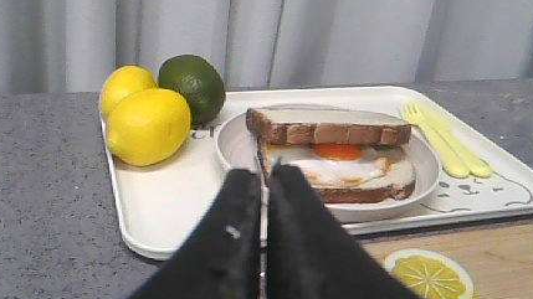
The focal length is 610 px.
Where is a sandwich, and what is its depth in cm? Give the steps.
Position in the image: (350, 154)
Endpoints: (257, 154), (406, 154)
Size in pixels = 406 - 257 = 149 px
True size ≈ 13.8 cm
Distance = focal length * true size / size in pixels = 610 * 13.8 / 149 = 56.5 cm
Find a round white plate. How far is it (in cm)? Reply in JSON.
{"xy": [234, 140], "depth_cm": 58.9}
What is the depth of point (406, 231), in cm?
48.1
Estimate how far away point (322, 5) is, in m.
0.78
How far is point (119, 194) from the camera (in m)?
0.49
